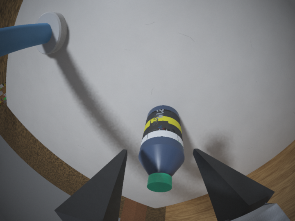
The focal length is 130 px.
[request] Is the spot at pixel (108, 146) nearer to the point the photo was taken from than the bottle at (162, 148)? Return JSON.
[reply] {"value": false}
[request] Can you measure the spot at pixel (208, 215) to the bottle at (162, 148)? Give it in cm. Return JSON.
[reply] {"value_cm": 56.7}
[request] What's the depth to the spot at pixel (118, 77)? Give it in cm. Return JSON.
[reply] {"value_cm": 22.3}
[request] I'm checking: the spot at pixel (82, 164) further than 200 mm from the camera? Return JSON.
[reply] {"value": true}
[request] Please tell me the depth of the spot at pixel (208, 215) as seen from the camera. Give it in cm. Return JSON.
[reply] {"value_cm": 41.4}
